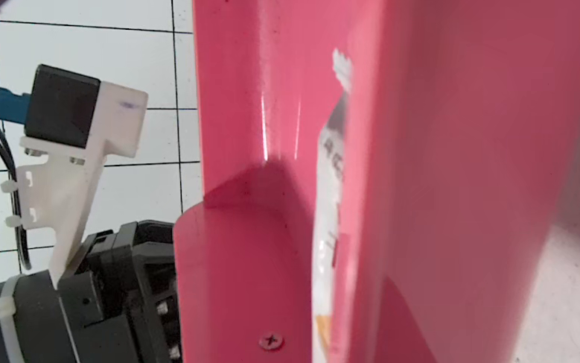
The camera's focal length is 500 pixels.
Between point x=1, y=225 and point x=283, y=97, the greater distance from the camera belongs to point x=1, y=225.
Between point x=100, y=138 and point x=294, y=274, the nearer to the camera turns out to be point x=294, y=274.
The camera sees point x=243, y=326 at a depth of 17cm.
